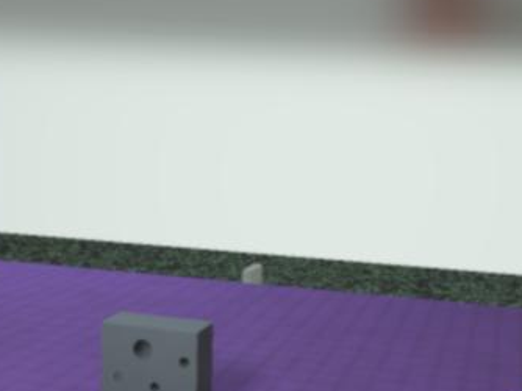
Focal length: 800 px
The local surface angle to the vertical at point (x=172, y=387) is 0°.
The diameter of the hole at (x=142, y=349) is 2 centimeters.
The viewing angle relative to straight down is 83°.
